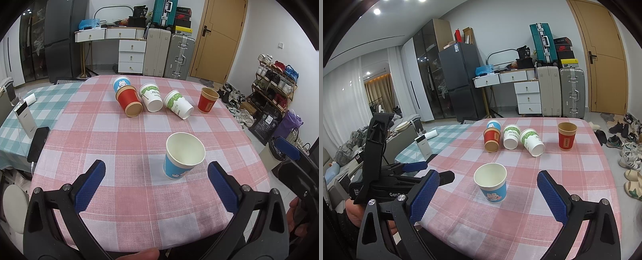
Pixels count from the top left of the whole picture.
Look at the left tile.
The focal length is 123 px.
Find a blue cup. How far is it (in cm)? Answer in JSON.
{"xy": [182, 157], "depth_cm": 24.9}
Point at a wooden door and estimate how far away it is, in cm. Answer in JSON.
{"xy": [219, 38], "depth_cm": 170.1}
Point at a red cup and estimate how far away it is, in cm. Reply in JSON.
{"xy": [130, 102], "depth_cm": 34.8}
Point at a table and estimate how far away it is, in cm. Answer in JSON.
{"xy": [139, 216], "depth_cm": 18.2}
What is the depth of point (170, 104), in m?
0.396
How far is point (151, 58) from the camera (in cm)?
149.1
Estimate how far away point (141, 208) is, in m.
0.193
